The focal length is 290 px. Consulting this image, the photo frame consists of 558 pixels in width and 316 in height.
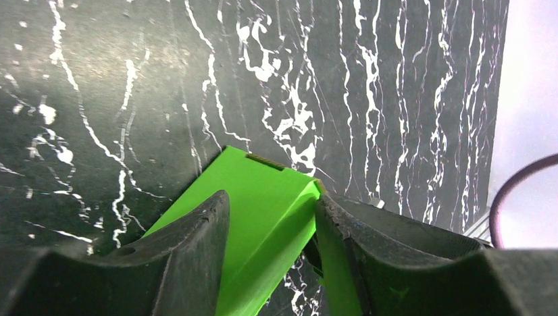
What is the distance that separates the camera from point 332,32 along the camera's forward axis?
0.824 ft

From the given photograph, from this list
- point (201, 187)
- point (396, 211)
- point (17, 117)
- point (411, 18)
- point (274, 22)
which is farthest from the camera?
point (396, 211)

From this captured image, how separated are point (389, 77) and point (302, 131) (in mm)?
135

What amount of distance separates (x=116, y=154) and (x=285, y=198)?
98 mm

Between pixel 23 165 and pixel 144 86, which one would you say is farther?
pixel 144 86

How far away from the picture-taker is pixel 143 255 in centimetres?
6.4

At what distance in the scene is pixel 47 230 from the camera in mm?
147

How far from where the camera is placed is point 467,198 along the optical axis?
52.5cm

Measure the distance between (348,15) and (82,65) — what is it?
21.3 centimetres

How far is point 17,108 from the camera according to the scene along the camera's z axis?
133 millimetres

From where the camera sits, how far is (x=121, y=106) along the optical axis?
0.524 feet

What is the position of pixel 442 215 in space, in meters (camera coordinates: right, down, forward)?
(0.261, 0.093, 0.467)

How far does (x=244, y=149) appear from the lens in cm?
21.4

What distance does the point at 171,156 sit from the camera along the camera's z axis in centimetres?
18.2

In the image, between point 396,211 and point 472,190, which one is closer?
point 396,211

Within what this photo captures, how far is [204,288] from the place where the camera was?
9.4 centimetres

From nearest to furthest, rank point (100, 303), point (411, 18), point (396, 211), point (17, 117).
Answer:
point (100, 303)
point (17, 117)
point (411, 18)
point (396, 211)

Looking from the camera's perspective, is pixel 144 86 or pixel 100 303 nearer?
pixel 100 303

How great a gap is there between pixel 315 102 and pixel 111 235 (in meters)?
0.180

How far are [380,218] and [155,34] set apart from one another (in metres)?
0.167

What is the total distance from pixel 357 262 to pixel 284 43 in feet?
0.621

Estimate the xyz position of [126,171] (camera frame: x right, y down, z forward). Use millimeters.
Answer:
(-88, 8, 167)

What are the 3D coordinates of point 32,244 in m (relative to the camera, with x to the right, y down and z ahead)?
(-0.125, 0.044, 0.144)
